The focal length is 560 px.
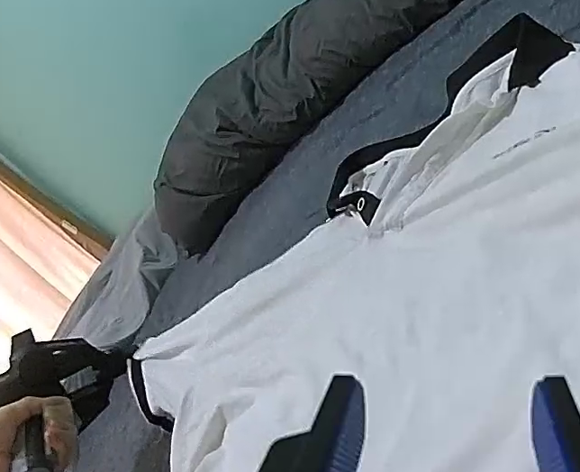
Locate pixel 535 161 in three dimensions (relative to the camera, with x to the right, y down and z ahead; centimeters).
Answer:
(12.4, -3.9, 26.2)

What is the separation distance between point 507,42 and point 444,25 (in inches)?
15.21

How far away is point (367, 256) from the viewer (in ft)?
1.263

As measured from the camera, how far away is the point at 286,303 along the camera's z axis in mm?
471

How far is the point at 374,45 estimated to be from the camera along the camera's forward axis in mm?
867

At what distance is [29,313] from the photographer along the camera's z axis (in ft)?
6.531

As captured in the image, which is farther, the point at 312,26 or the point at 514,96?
the point at 312,26

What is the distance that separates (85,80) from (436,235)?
169.7 cm

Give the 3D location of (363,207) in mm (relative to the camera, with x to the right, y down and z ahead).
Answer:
(62, -24, 464)

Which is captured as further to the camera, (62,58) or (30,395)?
(62,58)

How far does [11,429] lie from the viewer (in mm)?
469

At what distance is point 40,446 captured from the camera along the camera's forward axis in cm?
46.3

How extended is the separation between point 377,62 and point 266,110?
0.244m

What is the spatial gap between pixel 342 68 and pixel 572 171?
2.395 ft

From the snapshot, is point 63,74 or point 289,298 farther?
point 63,74

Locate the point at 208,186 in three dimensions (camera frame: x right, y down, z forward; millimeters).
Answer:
(-174, -101, 1155)

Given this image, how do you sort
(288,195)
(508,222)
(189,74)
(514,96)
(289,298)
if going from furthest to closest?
(189,74), (288,195), (289,298), (514,96), (508,222)

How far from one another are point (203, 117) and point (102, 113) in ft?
2.655

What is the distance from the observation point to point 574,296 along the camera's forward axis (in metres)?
0.190

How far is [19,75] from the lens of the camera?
1851 millimetres

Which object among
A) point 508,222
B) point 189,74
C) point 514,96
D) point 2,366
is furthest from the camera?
point 2,366

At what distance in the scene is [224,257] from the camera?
984mm

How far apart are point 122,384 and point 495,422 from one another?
1026mm
